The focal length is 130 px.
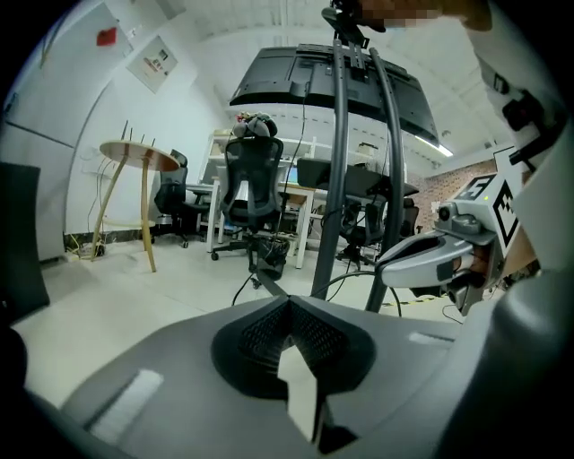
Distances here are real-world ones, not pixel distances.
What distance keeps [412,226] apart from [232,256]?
8.536 feet

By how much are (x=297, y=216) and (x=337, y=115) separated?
73.15 inches

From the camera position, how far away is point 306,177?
518 millimetres

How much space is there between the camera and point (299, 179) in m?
0.552

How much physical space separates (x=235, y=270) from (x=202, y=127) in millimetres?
2453

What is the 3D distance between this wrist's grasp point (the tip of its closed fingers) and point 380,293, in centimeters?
38.8

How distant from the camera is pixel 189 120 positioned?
1397 mm

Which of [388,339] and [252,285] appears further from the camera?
[252,285]

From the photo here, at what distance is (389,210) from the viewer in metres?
0.358

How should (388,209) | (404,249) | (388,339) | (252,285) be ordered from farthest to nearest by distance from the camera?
1. (252,285)
2. (388,209)
3. (404,249)
4. (388,339)

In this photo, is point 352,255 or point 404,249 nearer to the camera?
point 404,249

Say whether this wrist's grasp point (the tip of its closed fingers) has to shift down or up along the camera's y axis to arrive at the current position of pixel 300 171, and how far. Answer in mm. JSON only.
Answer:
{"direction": "up", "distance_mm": 278}

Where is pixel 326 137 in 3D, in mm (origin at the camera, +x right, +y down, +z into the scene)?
(994, -2303, 2859)

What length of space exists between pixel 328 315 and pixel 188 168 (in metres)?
2.483

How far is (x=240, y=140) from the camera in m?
0.928

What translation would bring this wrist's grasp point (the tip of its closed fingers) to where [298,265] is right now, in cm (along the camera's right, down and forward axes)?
(10.9, 25.9, 110.3)

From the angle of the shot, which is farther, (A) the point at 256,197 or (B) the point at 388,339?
(A) the point at 256,197

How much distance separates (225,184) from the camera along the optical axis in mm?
1080

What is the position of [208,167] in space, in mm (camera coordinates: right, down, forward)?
(-1278, -1077, 1965)

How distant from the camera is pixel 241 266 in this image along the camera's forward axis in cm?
103.5

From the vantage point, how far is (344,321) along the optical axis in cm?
5.8

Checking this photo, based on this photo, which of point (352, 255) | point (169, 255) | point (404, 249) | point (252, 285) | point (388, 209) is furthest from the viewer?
point (352, 255)

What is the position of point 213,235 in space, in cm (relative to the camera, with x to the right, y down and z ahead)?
(-70.2, 3.6, 123.0)

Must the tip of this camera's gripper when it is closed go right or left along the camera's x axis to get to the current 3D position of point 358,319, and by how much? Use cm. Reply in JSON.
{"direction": "right", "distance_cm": 2.9}

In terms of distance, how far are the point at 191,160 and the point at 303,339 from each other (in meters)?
2.546

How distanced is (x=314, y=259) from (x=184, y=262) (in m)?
1.354

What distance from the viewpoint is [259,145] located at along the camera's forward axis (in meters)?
0.932
